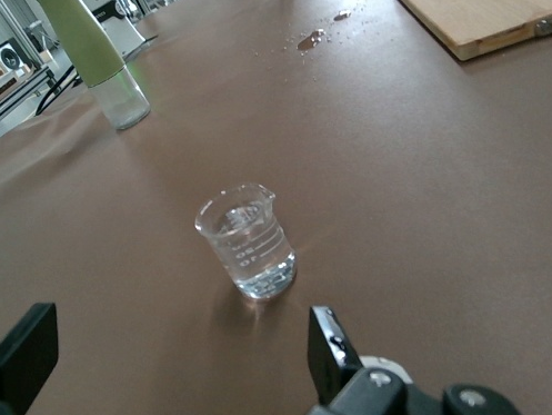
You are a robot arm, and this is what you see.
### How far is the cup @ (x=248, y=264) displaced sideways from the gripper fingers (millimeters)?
Right 33 millimeters.

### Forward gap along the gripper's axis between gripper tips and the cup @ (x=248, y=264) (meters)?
0.105 meters.

